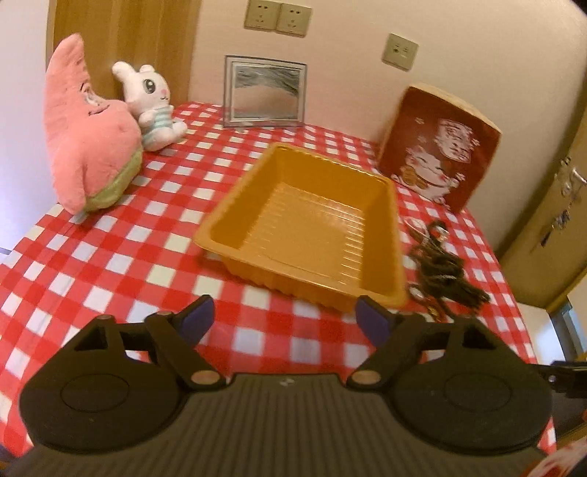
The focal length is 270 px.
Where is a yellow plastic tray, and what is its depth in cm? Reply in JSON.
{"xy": [306, 226], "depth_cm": 40.3}
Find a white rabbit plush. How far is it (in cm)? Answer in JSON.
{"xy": [147, 95], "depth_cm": 38.7}
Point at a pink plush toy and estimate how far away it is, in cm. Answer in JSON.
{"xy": [94, 148], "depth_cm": 25.7}
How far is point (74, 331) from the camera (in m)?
0.201
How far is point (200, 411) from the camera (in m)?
0.047
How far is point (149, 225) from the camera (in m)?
0.336
